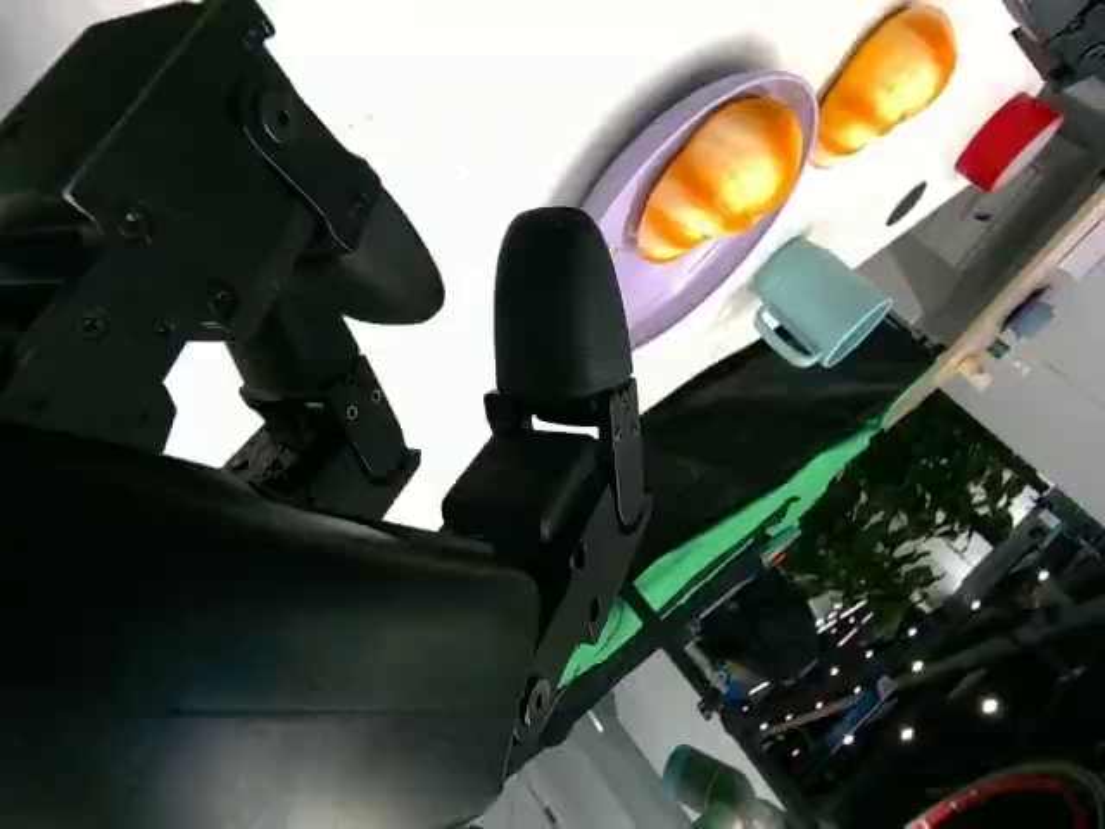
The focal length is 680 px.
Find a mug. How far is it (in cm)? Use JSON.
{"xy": [822, 301], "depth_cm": 56.1}
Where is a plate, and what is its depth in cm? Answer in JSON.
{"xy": [603, 187], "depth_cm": 31.6}
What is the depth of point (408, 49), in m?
0.215
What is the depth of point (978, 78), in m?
0.585
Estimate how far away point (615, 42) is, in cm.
27.2
